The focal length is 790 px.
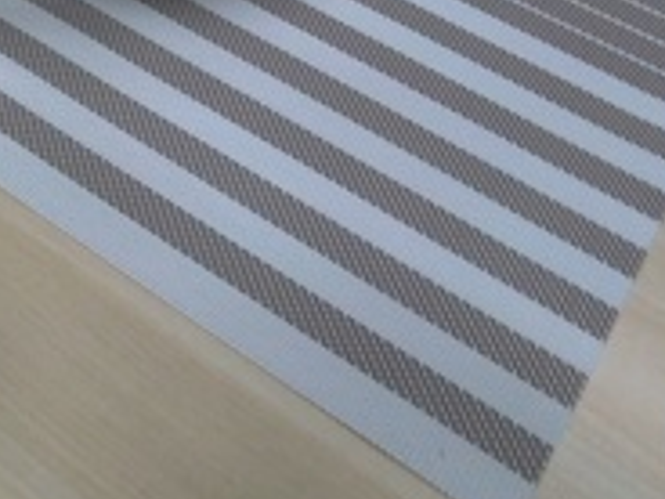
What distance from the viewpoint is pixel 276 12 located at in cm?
26.7

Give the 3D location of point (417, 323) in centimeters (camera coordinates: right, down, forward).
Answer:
(2.3, 2.0, 22.2)

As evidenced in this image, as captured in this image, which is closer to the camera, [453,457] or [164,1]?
[453,457]

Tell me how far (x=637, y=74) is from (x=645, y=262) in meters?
0.072

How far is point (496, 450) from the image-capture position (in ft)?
0.687

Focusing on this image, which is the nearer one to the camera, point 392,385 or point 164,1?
point 392,385

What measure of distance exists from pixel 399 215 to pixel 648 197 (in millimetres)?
79

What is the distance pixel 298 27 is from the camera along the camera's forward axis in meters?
0.266

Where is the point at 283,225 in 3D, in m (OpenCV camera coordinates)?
(-0.015, -0.007, 0.230)

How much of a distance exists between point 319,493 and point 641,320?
0.104 m

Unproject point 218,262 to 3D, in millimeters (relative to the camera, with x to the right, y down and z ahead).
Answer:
(-33, 3, 223)

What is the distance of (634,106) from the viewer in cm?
26.6

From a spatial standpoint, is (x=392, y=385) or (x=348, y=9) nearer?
(x=392, y=385)

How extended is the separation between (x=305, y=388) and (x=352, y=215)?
0.179 feet

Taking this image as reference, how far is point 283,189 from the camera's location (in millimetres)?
236

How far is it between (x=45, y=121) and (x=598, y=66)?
18.5cm

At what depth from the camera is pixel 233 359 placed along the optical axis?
211 mm

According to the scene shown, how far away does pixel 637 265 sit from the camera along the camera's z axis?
239mm

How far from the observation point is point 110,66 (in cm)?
24.9

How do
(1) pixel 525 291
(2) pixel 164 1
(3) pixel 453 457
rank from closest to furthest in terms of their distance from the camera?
(3) pixel 453 457 < (1) pixel 525 291 < (2) pixel 164 1

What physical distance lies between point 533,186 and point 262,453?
0.116 metres

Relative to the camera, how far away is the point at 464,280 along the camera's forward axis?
9.04 inches

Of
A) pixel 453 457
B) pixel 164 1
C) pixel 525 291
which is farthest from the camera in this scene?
pixel 164 1
